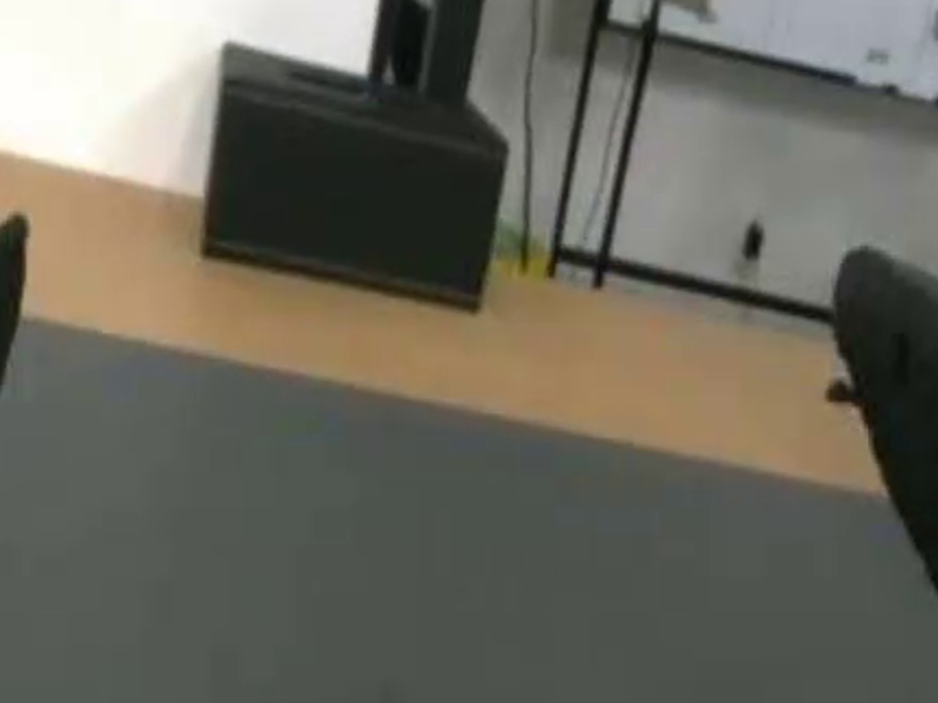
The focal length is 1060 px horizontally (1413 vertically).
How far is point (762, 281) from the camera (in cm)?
326.1
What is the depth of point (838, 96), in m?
3.144
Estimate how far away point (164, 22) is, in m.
0.815
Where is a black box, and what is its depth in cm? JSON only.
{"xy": [358, 179], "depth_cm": 72.1}
